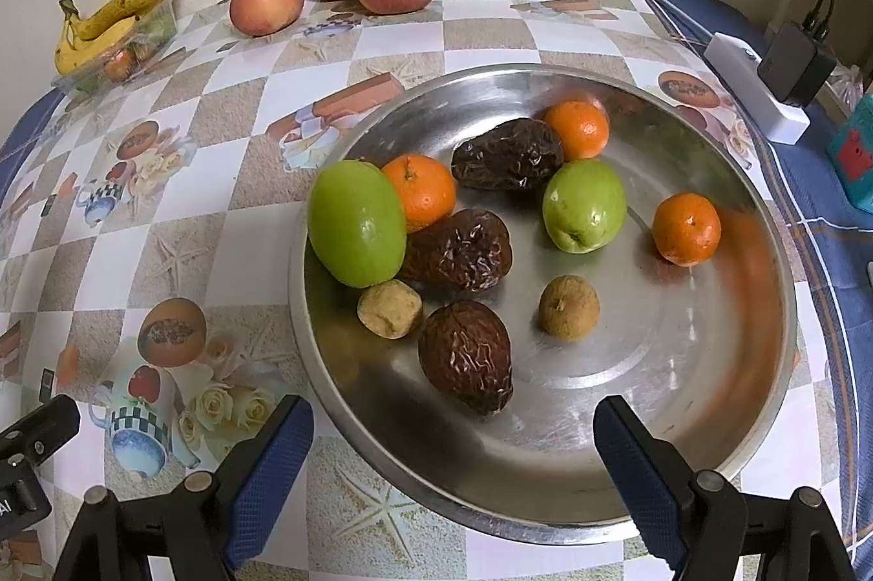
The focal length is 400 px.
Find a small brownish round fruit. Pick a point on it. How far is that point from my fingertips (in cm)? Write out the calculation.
Where the fingertips would meet: pixel (453, 402), depth ≈ 12.9 cm
Small brownish round fruit: pixel (568, 305), depth ≈ 15.2 cm
Ahead = object depth - fingertip depth = 15.2 - 12.9 = 2.3 cm
Right of the fingertips ≈ 4.6 cm
Down from the fingertips ≈ -3.2 cm
Distance = √(ahead² + right² + down²) = √(2.3² + 4.6² + (-3.2)²) = 6.1 cm
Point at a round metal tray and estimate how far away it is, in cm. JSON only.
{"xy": [698, 346], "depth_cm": 16.4}
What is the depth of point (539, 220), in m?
0.20
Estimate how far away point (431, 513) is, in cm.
14.2
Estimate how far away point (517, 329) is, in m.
0.17
